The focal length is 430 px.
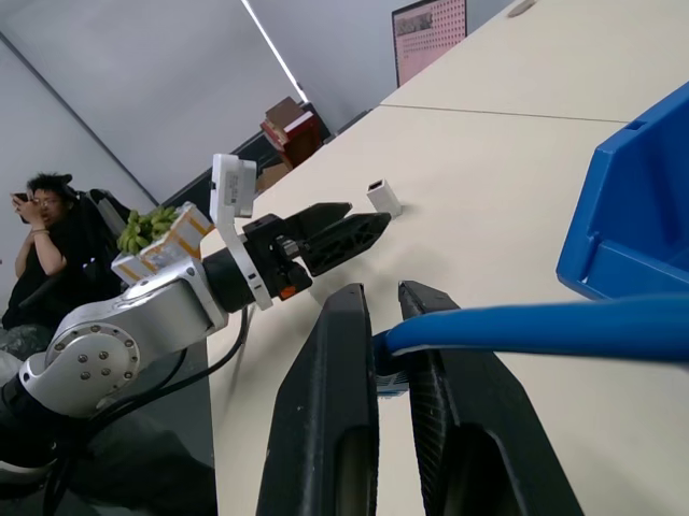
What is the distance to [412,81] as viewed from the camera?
699 mm

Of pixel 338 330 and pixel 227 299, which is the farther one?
pixel 227 299

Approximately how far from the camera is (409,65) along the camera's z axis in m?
0.963

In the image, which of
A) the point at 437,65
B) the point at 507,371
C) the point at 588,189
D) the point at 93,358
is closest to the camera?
the point at 507,371

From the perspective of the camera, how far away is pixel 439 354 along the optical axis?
0.068 meters

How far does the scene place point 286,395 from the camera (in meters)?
0.067

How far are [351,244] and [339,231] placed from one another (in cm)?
1.5

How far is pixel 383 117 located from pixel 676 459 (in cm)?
56.5

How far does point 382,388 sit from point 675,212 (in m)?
0.162

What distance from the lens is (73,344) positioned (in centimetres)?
26.2

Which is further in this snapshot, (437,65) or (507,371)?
(437,65)

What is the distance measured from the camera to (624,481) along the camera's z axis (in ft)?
0.513

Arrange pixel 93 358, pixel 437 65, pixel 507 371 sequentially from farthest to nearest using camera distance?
1. pixel 437 65
2. pixel 93 358
3. pixel 507 371

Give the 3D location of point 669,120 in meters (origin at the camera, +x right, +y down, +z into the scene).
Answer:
(0.125, -0.052, 0.157)

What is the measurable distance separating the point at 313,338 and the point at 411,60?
3.302 ft

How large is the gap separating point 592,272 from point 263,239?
20.5cm

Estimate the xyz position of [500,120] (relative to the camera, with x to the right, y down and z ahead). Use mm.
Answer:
(161, -136, 417)

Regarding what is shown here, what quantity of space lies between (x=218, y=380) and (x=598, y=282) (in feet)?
0.978

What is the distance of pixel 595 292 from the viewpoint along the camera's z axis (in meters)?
0.162

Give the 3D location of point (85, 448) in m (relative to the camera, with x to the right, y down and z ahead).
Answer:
(-0.187, 0.142, 0.308)

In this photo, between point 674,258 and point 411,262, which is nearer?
point 674,258

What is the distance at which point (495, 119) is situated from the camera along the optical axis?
423mm

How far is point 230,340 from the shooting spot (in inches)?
15.45
